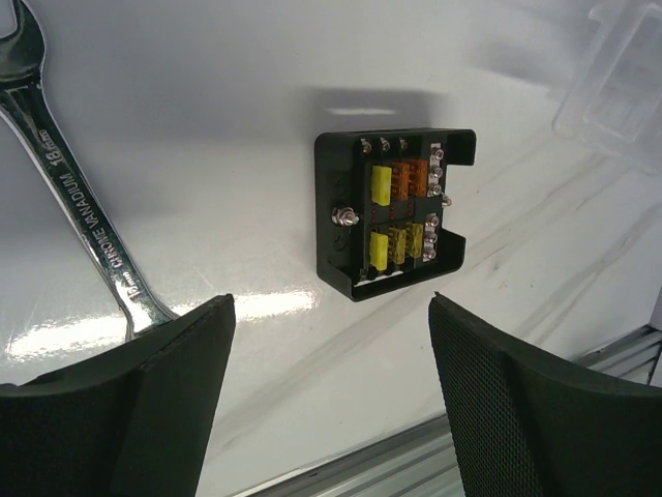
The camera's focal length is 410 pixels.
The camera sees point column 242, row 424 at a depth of 9.4in.
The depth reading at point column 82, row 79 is 6.0in.
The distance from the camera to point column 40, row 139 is 5.8in.
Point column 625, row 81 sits 14.0in from the camera.
